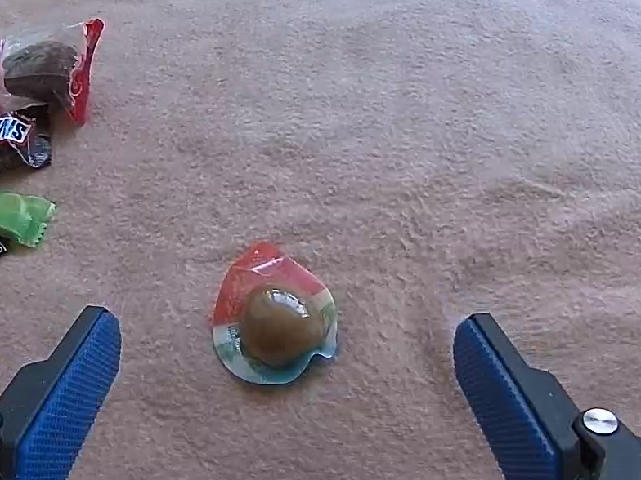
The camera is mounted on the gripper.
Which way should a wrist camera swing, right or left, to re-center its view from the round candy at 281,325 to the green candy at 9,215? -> left
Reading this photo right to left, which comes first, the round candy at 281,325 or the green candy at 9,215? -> the round candy
